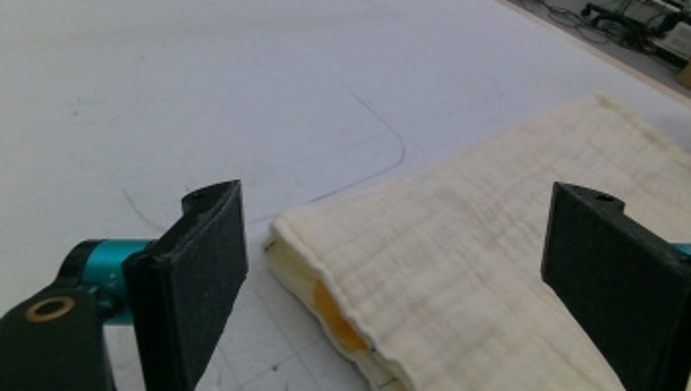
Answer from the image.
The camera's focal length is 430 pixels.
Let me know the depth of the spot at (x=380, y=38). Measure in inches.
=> around 13.5 in
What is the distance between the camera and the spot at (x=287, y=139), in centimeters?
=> around 22.0 cm
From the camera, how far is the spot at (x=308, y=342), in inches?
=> around 5.7 in
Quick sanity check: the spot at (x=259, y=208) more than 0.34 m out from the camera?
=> no
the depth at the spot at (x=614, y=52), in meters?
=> around 2.663 m
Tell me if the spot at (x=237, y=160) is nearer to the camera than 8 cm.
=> no
